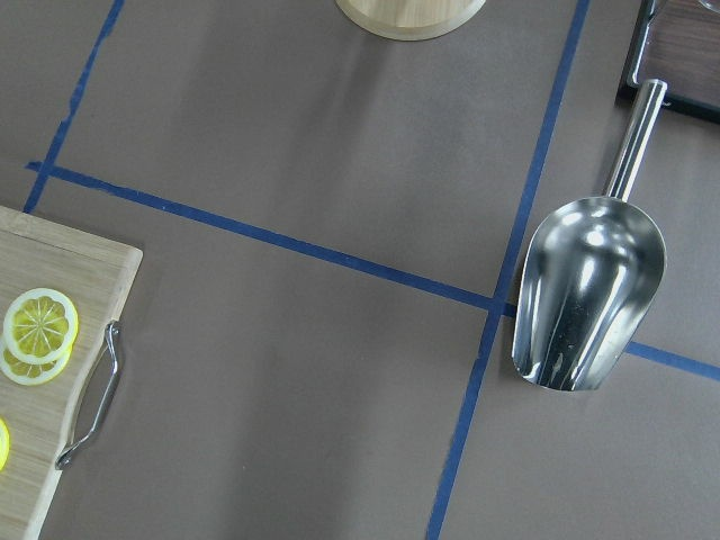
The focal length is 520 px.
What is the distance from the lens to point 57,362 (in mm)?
401

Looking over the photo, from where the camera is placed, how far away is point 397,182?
43.4 cm

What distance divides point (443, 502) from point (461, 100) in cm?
32.4

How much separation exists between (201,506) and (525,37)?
1.536ft

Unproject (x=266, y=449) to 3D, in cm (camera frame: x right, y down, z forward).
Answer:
(-7.4, 14.0, 40.2)

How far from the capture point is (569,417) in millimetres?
397

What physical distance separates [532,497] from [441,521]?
0.231 feet

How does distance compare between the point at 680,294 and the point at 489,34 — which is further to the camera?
the point at 489,34

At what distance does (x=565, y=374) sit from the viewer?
1.248 feet

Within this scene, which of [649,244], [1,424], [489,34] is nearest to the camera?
[649,244]

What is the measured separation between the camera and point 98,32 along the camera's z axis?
0.468m

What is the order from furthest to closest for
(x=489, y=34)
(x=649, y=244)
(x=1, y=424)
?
1. (x=489, y=34)
2. (x=1, y=424)
3. (x=649, y=244)

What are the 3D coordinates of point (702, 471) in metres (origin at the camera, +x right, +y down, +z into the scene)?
(0.255, 0.153, 0.387)

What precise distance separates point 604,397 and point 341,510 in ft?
0.716

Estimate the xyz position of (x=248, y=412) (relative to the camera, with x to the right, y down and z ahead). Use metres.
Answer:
(-0.089, 0.113, 0.407)

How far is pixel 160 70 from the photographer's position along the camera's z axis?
1.508 feet

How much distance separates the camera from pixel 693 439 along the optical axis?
391 mm

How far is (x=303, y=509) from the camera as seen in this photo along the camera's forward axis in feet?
1.293

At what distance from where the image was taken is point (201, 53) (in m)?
0.461

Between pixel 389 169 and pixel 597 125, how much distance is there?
0.178 meters

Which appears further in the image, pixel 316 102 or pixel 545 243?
pixel 316 102

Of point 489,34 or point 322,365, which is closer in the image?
point 322,365

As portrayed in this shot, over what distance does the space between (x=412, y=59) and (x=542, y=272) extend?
0.217 m
